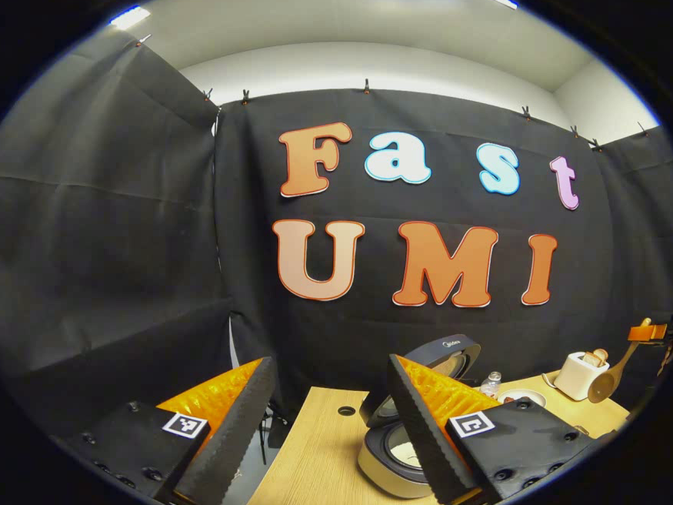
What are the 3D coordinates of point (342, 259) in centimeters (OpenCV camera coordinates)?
(2.1, 2.7, 81.4)

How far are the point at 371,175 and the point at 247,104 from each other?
2.248ft

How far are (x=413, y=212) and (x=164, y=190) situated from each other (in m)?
0.791

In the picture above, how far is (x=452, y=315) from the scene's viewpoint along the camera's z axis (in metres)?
0.757

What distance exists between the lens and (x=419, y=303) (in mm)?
772

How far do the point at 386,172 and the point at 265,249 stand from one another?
543 millimetres

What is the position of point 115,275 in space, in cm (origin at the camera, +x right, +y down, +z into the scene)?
(-50.6, 5.6, 39.2)

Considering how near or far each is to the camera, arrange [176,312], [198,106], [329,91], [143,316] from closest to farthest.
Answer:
[143,316]
[176,312]
[198,106]
[329,91]

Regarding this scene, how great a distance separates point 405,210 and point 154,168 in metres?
0.800

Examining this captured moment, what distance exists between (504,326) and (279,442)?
1217 millimetres

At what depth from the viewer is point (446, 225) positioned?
756 mm

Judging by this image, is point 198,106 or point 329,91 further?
point 329,91

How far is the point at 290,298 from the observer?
878mm

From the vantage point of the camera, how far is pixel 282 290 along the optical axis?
891 mm

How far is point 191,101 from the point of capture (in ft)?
2.099

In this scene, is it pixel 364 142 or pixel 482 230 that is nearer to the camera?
pixel 482 230

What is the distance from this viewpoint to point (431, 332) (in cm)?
77.1

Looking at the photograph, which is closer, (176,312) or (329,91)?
(176,312)

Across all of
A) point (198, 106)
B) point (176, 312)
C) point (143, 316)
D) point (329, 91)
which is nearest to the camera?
point (143, 316)

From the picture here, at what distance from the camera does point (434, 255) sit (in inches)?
29.90

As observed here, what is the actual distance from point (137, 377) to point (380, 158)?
104.8 centimetres

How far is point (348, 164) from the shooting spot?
809 millimetres

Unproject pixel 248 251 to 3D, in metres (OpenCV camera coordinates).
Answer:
(-0.334, -0.006, 0.895)
